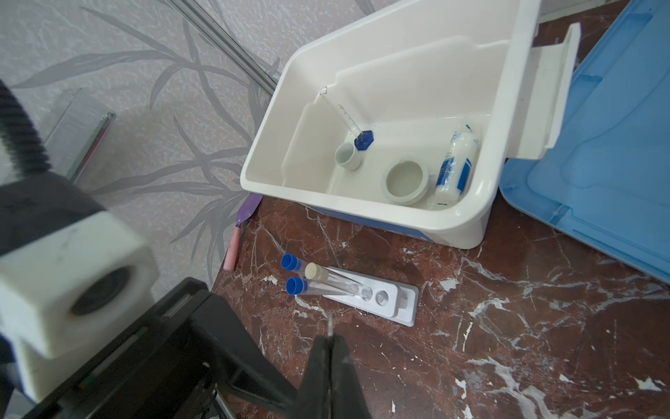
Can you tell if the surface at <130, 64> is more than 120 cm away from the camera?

no

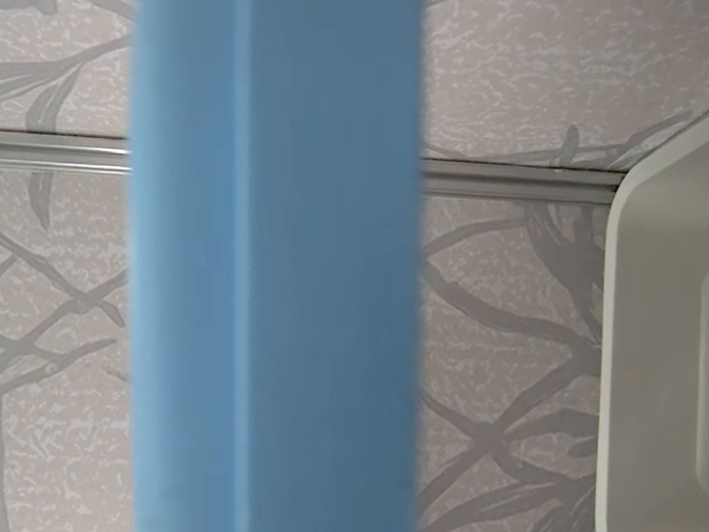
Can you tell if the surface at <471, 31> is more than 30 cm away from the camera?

yes

